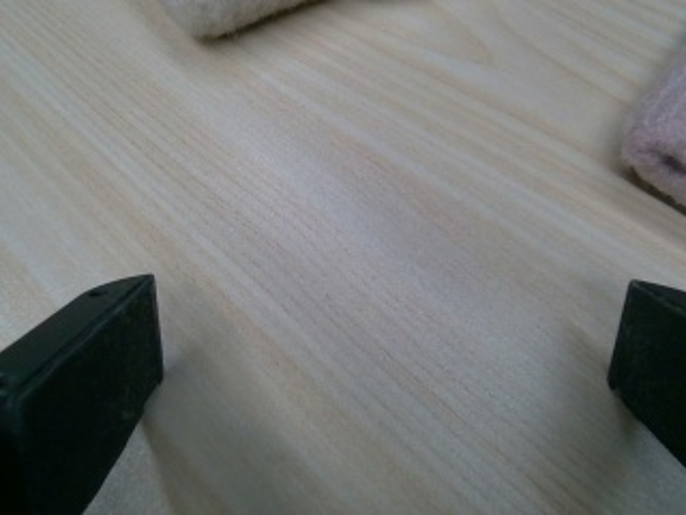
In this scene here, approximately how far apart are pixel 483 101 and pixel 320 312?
78mm

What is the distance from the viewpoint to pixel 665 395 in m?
0.075

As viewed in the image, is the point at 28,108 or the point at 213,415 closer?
the point at 213,415

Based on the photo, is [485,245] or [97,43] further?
[97,43]

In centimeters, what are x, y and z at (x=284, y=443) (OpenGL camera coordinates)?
(-1.2, -3.7, -9.2)

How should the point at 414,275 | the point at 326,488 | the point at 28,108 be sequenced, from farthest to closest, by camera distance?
the point at 28,108, the point at 414,275, the point at 326,488

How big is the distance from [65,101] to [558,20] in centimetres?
15.3

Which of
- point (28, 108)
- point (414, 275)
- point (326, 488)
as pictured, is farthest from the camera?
point (28, 108)

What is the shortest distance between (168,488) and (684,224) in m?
0.133

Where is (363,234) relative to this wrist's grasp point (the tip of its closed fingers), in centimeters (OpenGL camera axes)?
(-0.3, 1.4, -0.1)

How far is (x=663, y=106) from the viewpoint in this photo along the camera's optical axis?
0.112 m

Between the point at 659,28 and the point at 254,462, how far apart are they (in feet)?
0.565

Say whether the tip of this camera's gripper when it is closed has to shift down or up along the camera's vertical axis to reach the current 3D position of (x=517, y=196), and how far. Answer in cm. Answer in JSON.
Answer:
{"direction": "up", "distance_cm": 2.4}

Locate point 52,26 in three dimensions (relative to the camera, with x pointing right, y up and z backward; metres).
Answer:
(-0.093, 0.074, -0.147)

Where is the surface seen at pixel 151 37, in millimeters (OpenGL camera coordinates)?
(-60, 69, -144)

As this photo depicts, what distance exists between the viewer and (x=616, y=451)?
0.304ft

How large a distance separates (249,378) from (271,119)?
0.235ft

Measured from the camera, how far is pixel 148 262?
0.110 meters

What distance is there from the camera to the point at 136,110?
0.131m

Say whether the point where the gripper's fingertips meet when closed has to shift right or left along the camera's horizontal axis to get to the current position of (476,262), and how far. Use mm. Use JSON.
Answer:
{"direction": "right", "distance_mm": 24}

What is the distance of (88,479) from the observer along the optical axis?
64 mm

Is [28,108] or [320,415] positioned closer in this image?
[320,415]

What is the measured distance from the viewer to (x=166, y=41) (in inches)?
5.65

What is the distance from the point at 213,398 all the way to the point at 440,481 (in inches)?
1.90

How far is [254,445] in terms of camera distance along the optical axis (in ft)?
0.302

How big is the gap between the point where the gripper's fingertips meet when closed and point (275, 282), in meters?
0.024

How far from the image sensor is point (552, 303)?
0.106m
